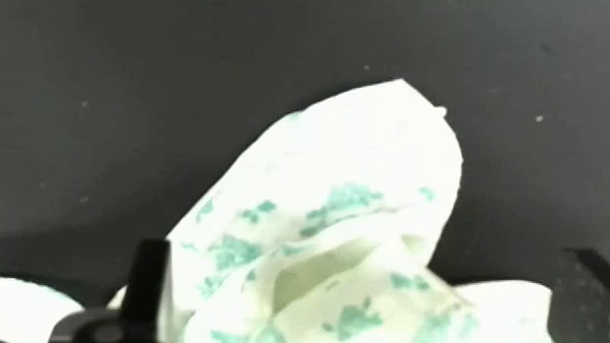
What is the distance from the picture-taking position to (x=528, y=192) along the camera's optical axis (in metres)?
0.206

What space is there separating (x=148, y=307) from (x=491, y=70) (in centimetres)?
10.8

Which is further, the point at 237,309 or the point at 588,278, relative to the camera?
the point at 237,309

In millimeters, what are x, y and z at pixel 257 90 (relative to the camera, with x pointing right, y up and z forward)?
(-12, 21, 186)

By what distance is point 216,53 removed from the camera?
180 mm

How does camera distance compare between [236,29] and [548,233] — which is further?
[548,233]

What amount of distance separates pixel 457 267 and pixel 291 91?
7.5 centimetres

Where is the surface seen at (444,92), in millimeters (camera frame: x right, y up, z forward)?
(35, 20, 190)

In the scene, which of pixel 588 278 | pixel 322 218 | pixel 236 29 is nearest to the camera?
pixel 588 278

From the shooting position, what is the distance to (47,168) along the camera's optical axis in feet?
0.631

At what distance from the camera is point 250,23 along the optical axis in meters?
0.177

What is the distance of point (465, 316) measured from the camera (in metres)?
0.186

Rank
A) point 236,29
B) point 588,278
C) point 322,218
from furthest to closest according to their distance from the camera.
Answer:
point 322,218
point 236,29
point 588,278

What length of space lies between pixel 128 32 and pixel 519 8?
0.311 feet

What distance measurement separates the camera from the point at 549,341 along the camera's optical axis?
21.5 centimetres

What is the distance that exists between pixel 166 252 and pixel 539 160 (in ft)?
0.355

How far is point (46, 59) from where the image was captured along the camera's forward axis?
17.8 cm

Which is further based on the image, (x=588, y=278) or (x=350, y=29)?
(x=350, y=29)

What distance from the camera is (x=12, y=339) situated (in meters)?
0.210

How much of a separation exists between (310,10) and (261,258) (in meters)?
0.068

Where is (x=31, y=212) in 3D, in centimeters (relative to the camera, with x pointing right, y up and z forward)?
(-7.8, -1.2, 19.9)

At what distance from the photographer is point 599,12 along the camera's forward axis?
0.182 meters

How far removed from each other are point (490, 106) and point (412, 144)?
2.2 cm
